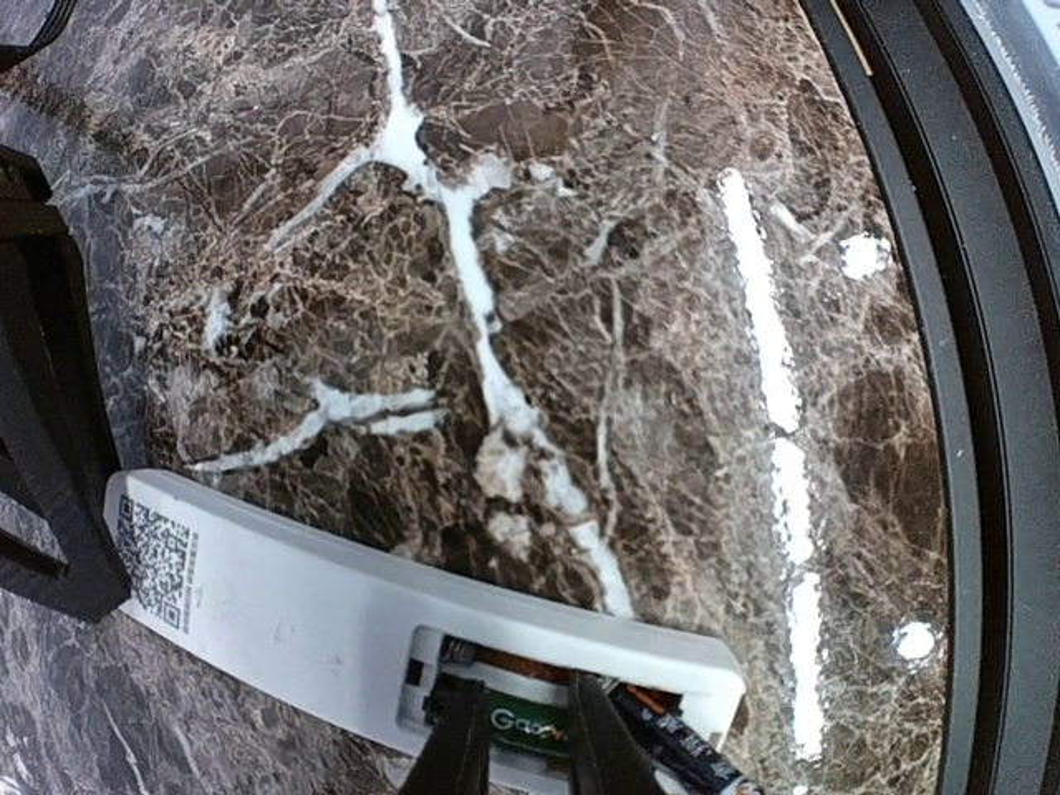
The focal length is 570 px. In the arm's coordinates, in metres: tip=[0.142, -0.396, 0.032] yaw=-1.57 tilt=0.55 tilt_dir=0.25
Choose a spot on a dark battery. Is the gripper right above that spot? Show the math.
Dark battery: at (660, 732)
Spot straight below the gripper: (543, 662)
Gap right in the image ~ 0.023 m
Gap up in the image ~ -0.001 m
Image right, in the arm's axes = (cos(yaw), sin(yaw)) = (cos(-1.57), sin(-1.57)) = (0.001, -1.000)
Image up, in the arm's axes = (-sin(yaw), cos(yaw)) = (1.000, 0.001)
Move = gap right * image right + gap up * image up = 0.023 * (0.001, -1.000) + (-0.001) * (1.000, 0.001) = (-0.001, -0.023) m
Target = tip + move = (0.142, -0.396) + (-0.001, -0.023) = (0.141, -0.419) m
Distance to move = sqrt((-0.001)**2 + (-0.023)**2) = 0.023 m
Lined up (within 0.02 m)? 0.023 >= 0.02, so no
